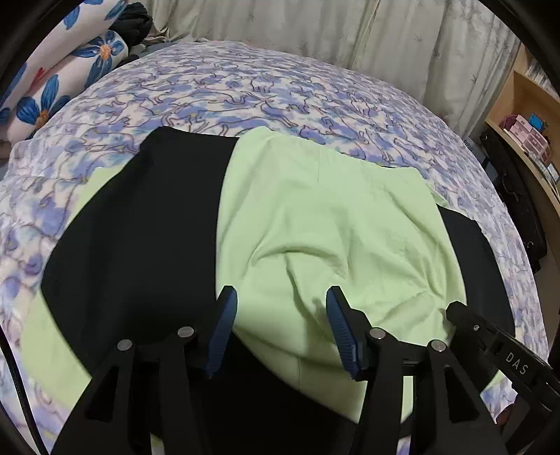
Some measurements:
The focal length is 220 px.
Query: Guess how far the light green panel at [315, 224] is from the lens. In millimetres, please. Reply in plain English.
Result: The light green panel at [315, 224] lies at roughly 156 millimetres from the camera.
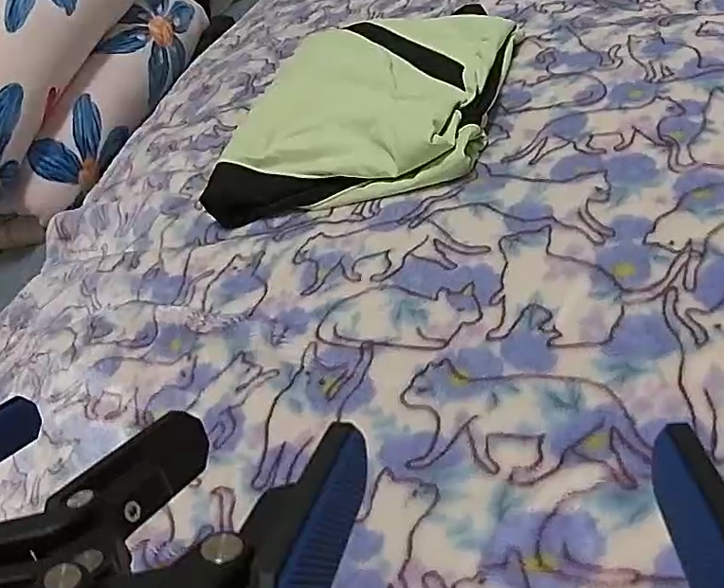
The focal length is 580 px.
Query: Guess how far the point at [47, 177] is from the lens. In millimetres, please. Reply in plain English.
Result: The point at [47, 177] lies at roughly 779 millimetres from the camera.
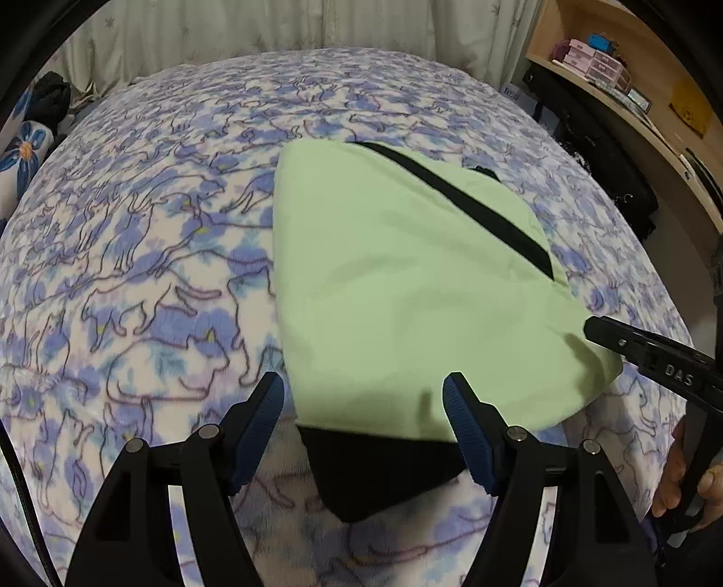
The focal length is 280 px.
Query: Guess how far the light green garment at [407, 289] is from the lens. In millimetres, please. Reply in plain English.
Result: The light green garment at [407, 289] lies at roughly 176 millimetres from the camera.
